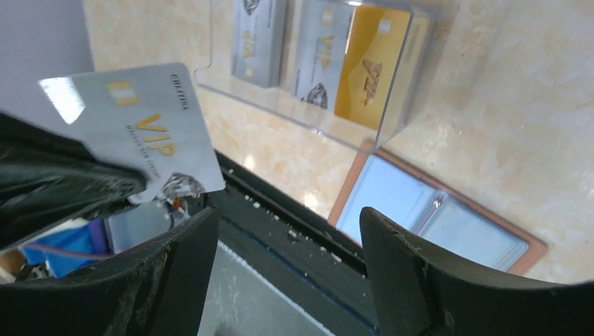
Operator: To drag a cursor across this photo from the white credit card at <129, 108> to the grey VIP card at <258, 31>, which way would you move the mouse, right or left?
Robot: Right.
Operator: Wedging a spacer between the grey VIP card at <258, 31> and the white credit card at <129, 108>, should it be placed just left or right of the white credit card at <129, 108> in the image?
Robot: Right.
Operator: If the camera fired its flash, would the white credit card at <129, 108> catch more of that light than the grey VIP card at <258, 31>?
Robot: Yes.
